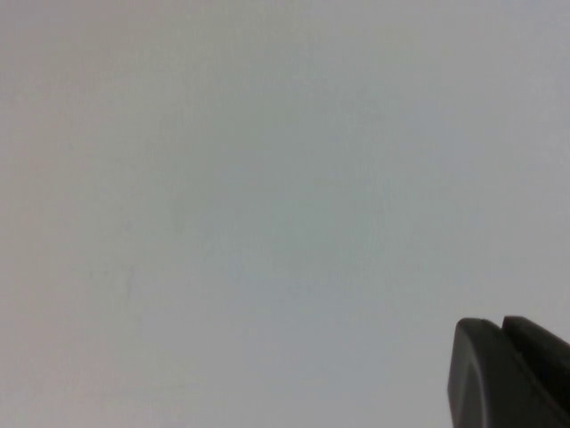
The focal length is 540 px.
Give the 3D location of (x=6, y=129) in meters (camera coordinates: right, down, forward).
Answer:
(-0.318, -0.101, 0.621)

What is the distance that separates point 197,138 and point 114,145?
9.4 centimetres

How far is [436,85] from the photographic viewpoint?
1.809ft

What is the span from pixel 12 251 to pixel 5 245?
0.011 metres

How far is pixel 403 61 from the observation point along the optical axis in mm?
562

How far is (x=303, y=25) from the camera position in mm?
590

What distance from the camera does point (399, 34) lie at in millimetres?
569

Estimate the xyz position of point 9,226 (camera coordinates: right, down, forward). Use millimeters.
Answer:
(-302, 9, 595)

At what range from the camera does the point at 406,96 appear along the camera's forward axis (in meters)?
0.555

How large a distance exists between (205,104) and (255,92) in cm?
5.6

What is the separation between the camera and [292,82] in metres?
0.579

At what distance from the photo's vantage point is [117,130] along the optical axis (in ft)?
1.969

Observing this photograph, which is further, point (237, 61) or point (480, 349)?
point (237, 61)

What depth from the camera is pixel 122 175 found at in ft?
1.930

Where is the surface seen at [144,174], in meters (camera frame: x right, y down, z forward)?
(-0.153, -0.048, 0.584)

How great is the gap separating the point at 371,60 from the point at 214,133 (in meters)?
0.183

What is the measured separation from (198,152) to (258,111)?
7.8 centimetres

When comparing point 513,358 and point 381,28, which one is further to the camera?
point 381,28

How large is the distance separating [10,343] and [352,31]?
48.5 cm

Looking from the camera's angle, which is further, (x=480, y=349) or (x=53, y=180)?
(x=53, y=180)

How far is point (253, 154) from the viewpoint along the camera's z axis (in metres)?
0.569
